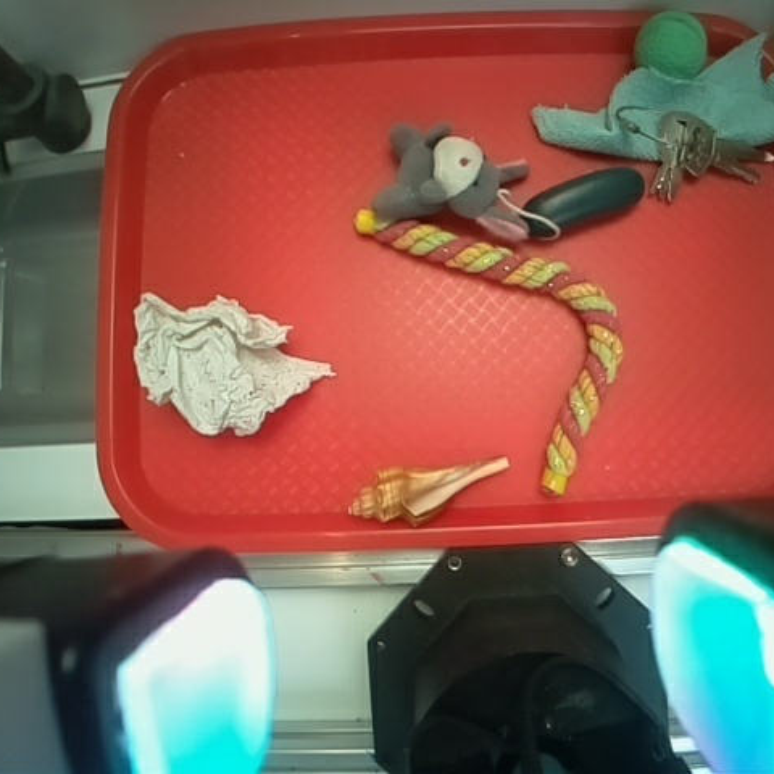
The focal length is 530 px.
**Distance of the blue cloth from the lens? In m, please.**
0.303 m

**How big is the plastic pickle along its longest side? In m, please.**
0.072 m

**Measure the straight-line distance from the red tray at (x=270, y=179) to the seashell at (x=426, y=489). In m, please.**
0.204 m

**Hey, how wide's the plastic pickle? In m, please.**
0.026 m

